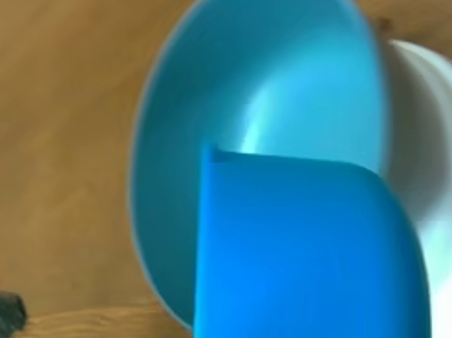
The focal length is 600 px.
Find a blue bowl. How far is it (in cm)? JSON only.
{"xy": [313, 285], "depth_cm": 10.4}
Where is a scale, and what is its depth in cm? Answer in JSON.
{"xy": [447, 178], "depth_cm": 25.3}
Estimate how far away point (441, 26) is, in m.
0.302
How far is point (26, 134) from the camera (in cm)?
71.0
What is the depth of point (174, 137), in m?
0.333
